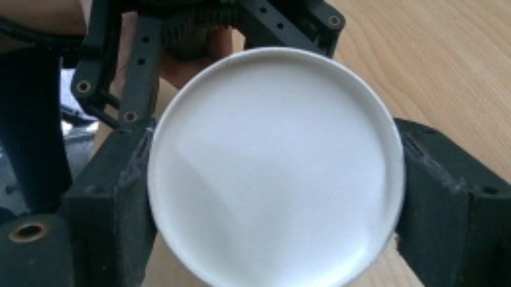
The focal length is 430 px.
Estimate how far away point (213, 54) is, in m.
0.222
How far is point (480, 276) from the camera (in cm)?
7.1
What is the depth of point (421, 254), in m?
0.082
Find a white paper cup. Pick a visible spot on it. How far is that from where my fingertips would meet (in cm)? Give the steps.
Where the fingertips would meet: pixel (266, 150), depth: about 11.2 cm
White paper cup: pixel (276, 187), depth: about 8.7 cm
Forward = object depth - fingertip depth = 8.7 - 11.2 = -2.5 cm
Right of the fingertips: about 0.0 cm
Down from the fingertips: about 0.6 cm
Distance = sqrt(forward^2 + right^2 + down^2) = sqrt((-2.5)^2 + 0.0^2 + 0.6^2) = 2.6 cm
